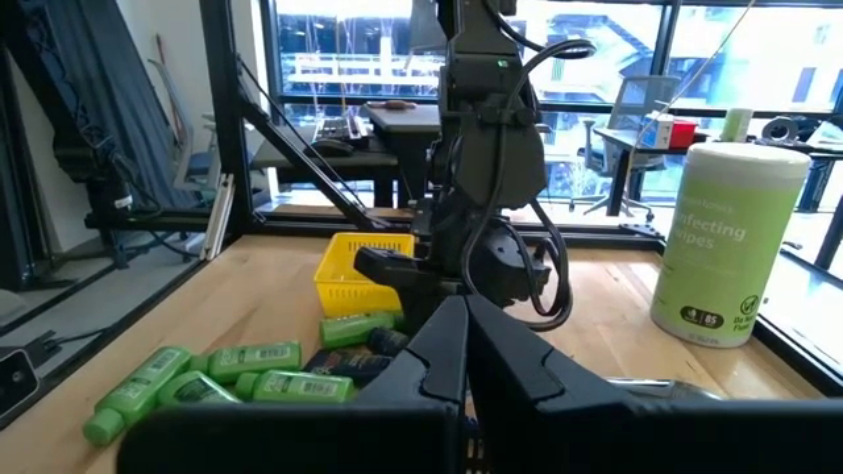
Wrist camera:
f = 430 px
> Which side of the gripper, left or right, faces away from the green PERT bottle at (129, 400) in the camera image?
right
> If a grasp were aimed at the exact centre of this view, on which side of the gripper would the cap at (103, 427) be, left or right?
left
